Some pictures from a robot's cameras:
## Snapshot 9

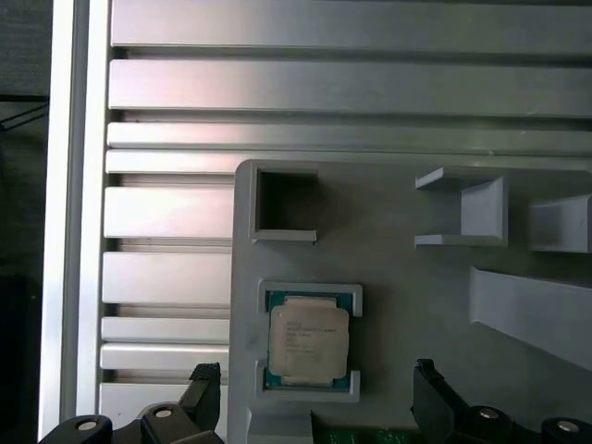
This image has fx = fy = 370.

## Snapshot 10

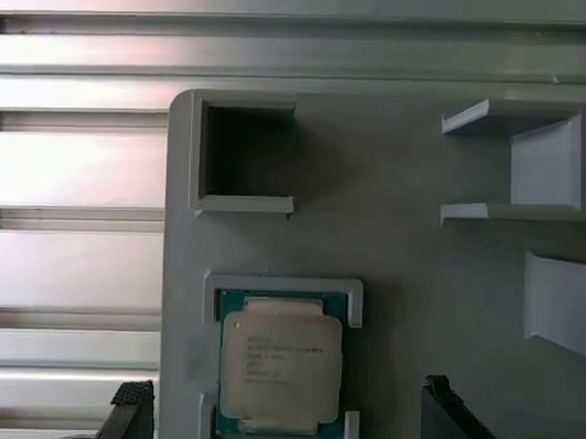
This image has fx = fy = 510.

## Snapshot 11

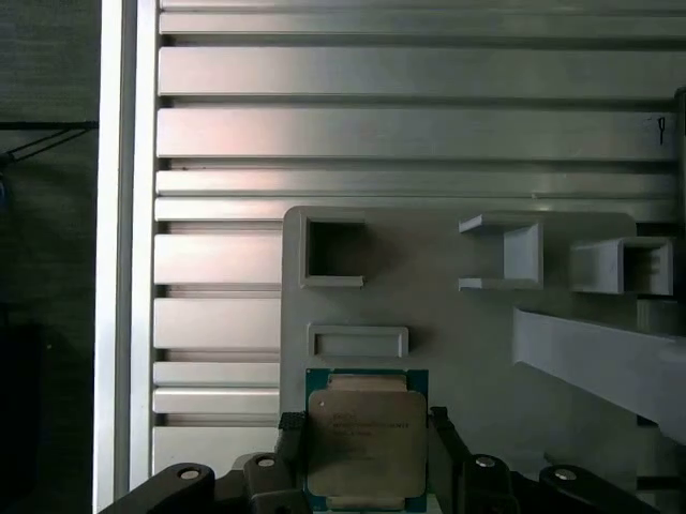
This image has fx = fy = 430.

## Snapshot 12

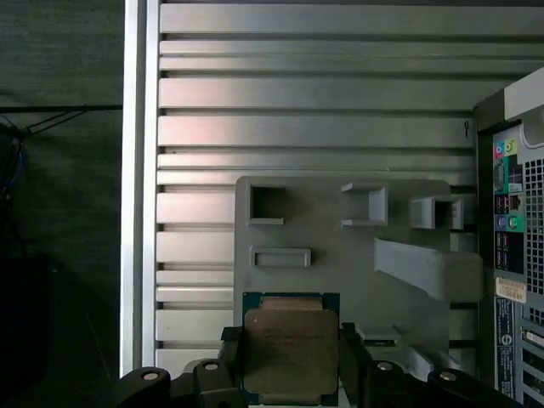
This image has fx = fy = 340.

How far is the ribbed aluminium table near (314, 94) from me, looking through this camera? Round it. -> 35 cm from the camera.
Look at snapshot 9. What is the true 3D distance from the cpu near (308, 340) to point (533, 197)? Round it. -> Around 16 cm, point to point.
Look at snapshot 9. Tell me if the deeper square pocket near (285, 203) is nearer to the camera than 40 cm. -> yes
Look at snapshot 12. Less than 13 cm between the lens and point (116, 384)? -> yes
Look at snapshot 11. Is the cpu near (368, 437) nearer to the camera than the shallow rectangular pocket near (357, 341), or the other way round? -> The cpu, it seems.
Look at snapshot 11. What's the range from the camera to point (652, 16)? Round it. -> Estimated at 27 cm.
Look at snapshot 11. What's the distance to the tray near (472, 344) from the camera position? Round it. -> The depth is 26 cm.
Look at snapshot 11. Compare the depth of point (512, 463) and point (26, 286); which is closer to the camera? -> Pretty sure it's point (512, 463).
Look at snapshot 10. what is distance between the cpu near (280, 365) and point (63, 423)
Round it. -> ~9 cm
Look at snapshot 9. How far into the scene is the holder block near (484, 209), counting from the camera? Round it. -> Close to 19 cm.
